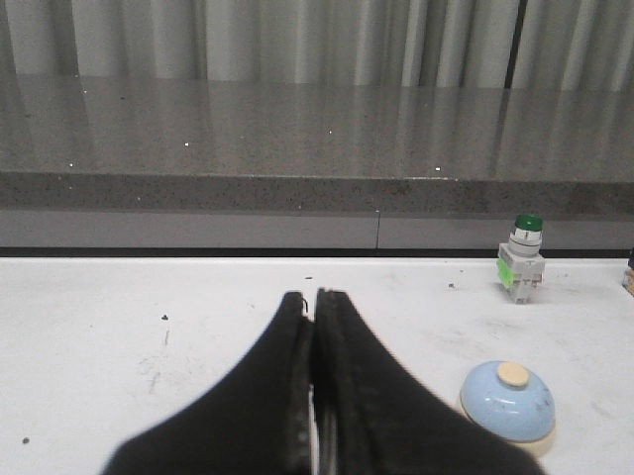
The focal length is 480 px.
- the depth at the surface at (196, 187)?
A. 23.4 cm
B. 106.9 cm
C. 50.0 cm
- C
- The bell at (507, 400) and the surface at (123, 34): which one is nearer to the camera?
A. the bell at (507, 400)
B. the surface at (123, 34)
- A
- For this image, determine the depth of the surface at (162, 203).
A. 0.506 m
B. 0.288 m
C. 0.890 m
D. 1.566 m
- A
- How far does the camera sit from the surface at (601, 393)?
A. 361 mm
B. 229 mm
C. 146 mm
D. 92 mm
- A
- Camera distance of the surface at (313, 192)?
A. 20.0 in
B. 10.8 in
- A
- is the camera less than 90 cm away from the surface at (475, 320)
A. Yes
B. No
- A
